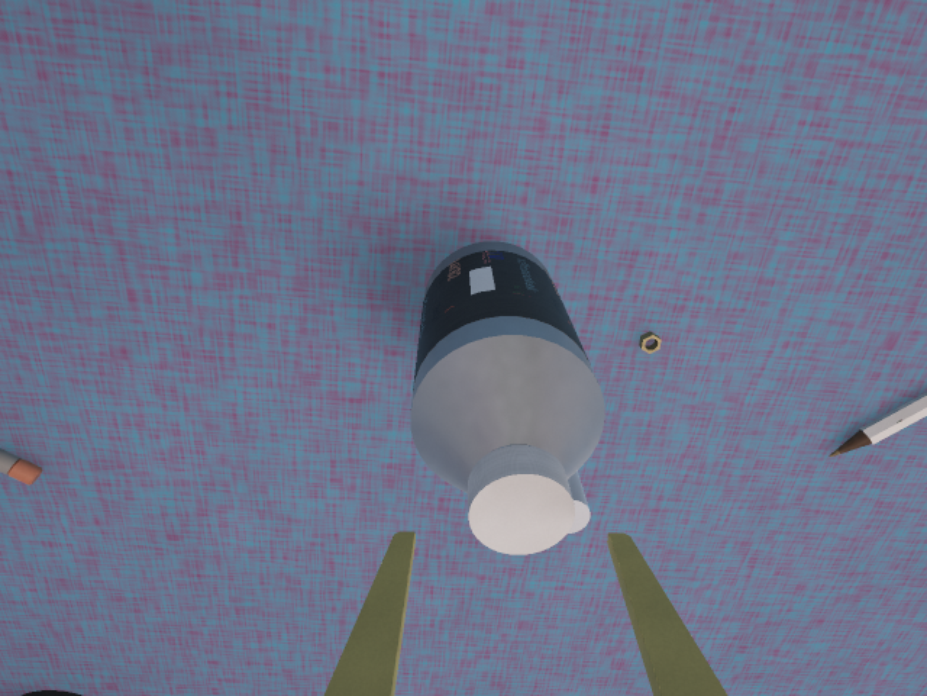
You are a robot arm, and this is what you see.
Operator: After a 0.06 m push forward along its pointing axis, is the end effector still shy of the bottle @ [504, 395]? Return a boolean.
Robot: False
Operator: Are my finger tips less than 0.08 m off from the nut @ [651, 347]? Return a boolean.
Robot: False
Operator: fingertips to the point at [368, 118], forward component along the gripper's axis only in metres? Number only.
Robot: 0.147
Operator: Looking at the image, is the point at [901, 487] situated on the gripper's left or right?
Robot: right
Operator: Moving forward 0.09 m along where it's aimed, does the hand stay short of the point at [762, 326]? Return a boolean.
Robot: True
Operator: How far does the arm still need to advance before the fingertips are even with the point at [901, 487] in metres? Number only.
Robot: 0.179
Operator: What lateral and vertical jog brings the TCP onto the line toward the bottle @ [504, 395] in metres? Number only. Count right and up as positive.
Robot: [-0.001, +0.026]
